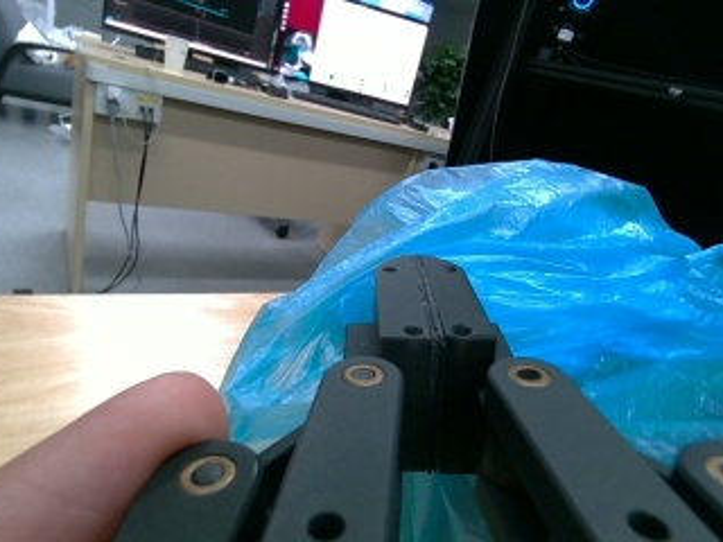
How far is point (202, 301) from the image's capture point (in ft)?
1.628

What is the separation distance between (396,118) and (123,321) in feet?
5.810

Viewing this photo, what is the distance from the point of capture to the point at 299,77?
2043 millimetres

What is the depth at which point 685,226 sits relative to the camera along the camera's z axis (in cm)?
113.9

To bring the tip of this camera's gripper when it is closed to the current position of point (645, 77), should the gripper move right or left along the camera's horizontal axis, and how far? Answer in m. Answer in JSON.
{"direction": "right", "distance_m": 0.685}

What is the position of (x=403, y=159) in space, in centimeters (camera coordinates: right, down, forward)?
(17.0, -45.1, 197.6)

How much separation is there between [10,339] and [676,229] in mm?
1298

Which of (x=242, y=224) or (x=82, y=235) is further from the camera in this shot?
(x=242, y=224)

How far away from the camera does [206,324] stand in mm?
462

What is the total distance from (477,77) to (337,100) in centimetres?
74.5

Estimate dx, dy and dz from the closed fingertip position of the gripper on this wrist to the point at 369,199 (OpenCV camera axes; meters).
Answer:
(0.021, -0.295, 1.874)

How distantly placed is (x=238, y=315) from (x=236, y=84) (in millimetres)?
1331

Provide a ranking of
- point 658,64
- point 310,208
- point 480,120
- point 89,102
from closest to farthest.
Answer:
point 658,64, point 89,102, point 480,120, point 310,208

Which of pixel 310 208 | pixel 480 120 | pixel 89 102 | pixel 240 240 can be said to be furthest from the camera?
pixel 240 240

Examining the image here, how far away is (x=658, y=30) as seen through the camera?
1.199 meters

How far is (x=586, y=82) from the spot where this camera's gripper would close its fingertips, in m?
1.413

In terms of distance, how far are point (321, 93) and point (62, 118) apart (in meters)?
2.411

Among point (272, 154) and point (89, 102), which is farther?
point (272, 154)

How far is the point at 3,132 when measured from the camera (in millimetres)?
2865

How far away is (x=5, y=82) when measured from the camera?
3.000 metres

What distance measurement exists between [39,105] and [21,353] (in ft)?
13.541

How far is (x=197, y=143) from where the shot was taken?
5.046ft

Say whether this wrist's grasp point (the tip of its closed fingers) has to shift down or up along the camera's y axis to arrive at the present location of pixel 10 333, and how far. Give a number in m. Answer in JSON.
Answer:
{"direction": "down", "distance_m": 0.040}

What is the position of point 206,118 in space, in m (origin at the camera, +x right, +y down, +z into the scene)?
(-0.475, -0.469, 1.514)

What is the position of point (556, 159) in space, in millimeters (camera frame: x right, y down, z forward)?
(575, -329, 1426)

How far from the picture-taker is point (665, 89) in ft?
3.661

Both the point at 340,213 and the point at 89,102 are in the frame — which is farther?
the point at 340,213
